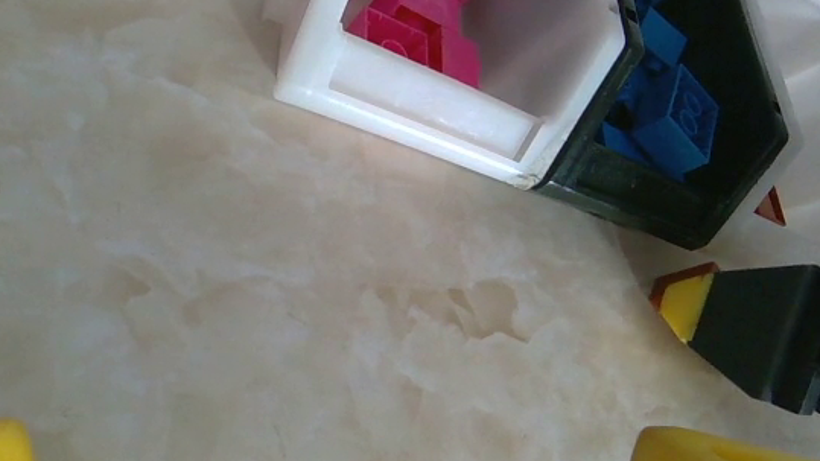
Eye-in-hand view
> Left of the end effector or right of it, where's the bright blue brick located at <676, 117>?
right
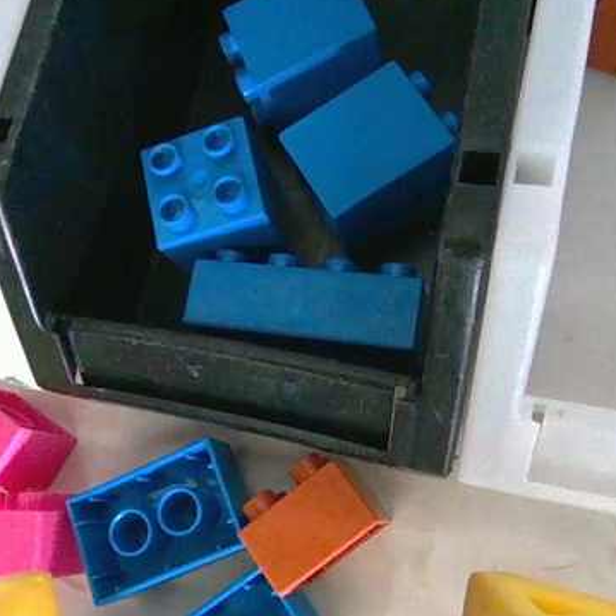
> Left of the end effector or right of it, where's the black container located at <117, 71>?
left
